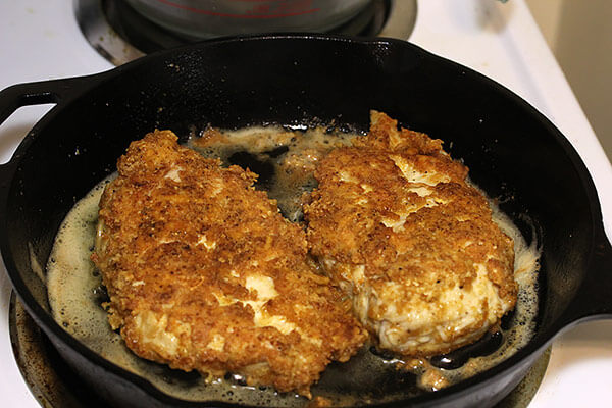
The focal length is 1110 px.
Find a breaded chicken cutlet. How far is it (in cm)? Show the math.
Position in the image: (214, 271)
Opposite edges: (112, 182), (322, 369)
Apparent size = √((322 - 112)² + (369 - 182)²) = 281 px
Physical size ≈ 13.8 cm
Depth = focal length · physical size / apparent size = 1110 · 13.8 / 281 = 54.5 cm
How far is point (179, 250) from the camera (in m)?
0.55
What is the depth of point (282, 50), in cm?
64.7
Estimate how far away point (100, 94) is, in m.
0.61
